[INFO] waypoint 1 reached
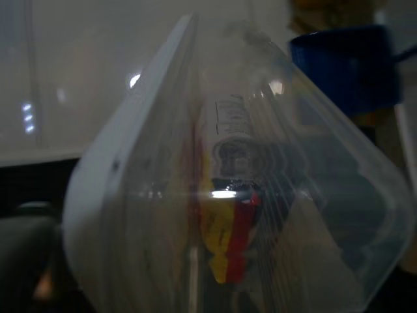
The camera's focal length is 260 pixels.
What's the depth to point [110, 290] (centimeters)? 10.8
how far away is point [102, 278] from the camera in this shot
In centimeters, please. 10.4
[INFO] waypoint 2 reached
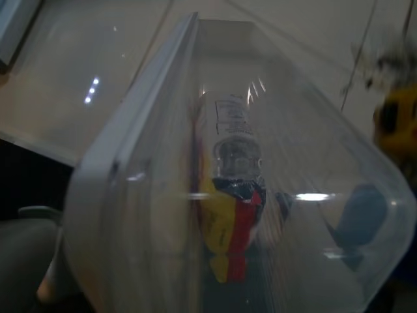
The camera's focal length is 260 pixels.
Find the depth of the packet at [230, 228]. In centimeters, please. 18.5
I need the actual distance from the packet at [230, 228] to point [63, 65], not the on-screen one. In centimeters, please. 57.9
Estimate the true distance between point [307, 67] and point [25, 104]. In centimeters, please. 73.4
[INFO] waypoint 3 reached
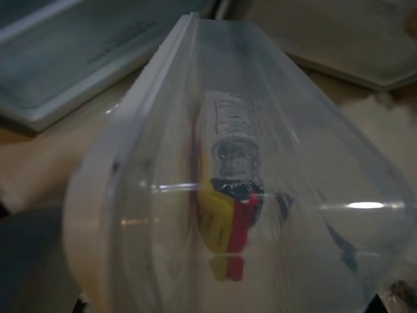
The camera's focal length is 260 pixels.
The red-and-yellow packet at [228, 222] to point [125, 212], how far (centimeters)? 4.2
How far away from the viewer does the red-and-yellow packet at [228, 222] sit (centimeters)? 10.1
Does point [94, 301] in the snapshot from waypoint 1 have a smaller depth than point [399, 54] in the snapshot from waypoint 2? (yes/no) Yes.
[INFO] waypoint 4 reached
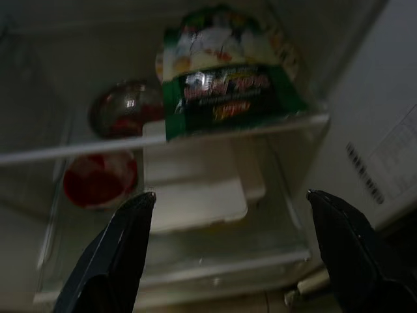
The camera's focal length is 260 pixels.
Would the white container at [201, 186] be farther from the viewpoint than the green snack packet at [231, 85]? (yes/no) Yes.
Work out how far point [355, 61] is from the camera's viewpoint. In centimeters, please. 22.1
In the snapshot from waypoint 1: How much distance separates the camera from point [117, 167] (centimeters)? 11.4
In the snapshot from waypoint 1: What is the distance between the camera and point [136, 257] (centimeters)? 12.2
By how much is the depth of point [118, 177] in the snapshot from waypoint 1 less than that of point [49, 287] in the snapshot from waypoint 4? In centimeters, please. 31.0
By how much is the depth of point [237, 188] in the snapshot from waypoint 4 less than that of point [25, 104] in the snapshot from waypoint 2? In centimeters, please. 18.8
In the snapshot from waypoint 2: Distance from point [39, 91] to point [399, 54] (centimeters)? 104.8
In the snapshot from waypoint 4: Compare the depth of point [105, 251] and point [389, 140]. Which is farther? point [389, 140]
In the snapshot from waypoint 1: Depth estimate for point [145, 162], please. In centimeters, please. 14.1
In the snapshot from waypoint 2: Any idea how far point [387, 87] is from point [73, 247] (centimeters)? 102.0
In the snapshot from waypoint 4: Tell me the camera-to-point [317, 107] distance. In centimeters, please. 28.5
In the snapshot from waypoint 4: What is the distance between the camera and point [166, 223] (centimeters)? 34.7
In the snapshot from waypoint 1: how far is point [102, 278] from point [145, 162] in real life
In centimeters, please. 5.9
